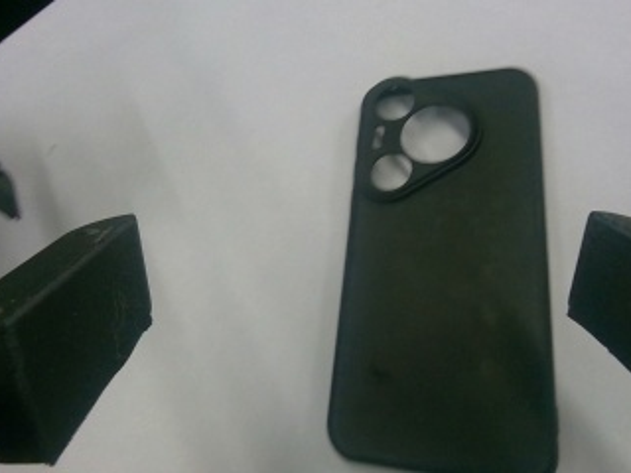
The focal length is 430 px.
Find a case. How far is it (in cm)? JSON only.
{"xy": [448, 286], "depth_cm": 16.0}
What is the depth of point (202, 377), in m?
0.190
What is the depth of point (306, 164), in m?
0.213
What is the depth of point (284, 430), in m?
0.170
